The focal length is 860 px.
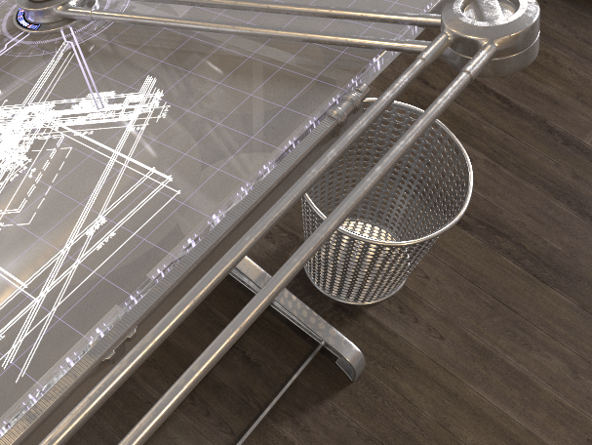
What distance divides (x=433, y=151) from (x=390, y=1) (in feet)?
3.36

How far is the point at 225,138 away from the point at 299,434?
90 centimetres

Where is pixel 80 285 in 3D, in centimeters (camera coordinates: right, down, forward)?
(-23, 7, 94)

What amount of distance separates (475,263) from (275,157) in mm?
1123

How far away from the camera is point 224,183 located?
1.01 meters

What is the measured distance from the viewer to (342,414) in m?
1.82

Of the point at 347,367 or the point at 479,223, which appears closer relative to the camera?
the point at 347,367

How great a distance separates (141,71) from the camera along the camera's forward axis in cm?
120

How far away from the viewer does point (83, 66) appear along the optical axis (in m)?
1.23

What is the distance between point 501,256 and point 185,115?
3.80 feet

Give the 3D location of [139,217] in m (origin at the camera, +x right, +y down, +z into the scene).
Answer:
(-0.18, -0.01, 0.99)

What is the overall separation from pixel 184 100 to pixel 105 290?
1.04ft

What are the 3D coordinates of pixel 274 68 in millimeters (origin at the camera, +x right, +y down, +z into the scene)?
(-29, -206, 1147)

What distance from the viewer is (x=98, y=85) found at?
46.9 inches

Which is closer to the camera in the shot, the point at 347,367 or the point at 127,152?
the point at 127,152

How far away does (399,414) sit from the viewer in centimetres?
184

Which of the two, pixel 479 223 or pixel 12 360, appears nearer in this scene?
pixel 12 360

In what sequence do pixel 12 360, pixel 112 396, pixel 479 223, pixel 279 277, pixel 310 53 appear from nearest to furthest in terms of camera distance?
1. pixel 279 277
2. pixel 12 360
3. pixel 310 53
4. pixel 112 396
5. pixel 479 223

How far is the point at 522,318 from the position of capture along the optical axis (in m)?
1.98

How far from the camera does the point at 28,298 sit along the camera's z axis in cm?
94

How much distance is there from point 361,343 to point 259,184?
3.22 feet

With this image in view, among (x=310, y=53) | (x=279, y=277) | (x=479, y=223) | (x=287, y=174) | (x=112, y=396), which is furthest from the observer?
(x=479, y=223)

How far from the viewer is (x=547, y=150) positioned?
2.24 meters
